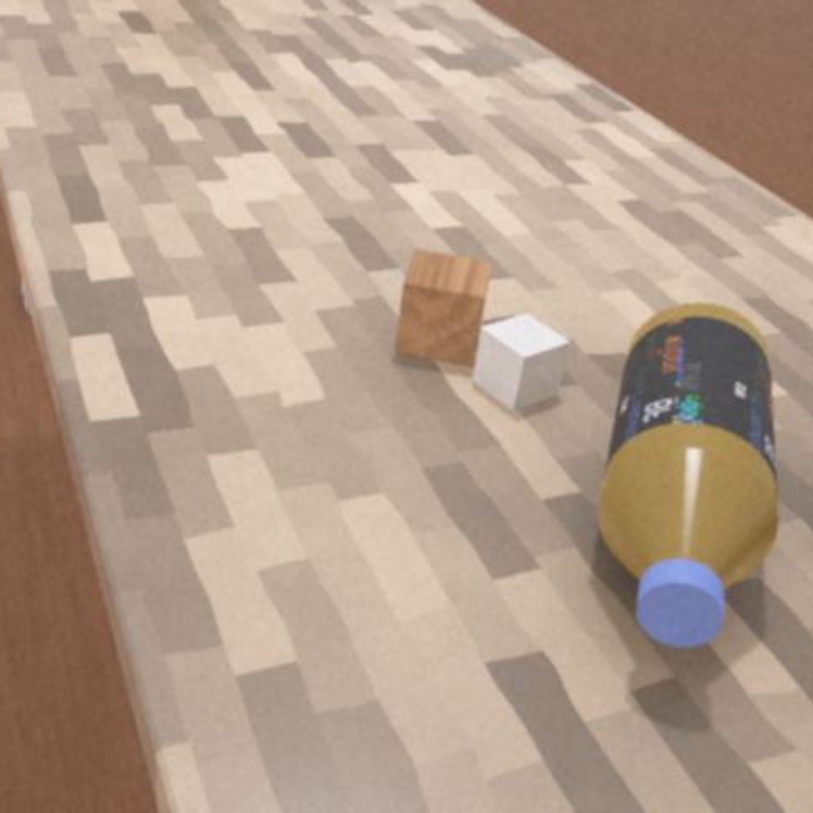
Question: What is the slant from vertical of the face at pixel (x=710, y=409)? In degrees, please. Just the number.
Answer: 89

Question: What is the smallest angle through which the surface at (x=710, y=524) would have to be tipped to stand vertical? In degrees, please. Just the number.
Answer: 56

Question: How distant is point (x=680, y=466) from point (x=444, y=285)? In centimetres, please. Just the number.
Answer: 19.0

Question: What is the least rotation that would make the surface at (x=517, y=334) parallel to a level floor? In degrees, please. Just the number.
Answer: 0

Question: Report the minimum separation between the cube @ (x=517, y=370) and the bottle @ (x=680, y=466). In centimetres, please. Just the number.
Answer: 2.9

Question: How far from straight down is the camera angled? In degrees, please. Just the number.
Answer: 56

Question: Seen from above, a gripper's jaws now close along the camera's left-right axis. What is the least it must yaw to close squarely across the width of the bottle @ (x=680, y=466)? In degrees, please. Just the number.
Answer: 10

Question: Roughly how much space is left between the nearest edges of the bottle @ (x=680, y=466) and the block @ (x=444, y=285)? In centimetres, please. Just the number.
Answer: 7.6

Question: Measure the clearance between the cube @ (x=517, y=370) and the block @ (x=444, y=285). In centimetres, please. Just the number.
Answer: 0.9

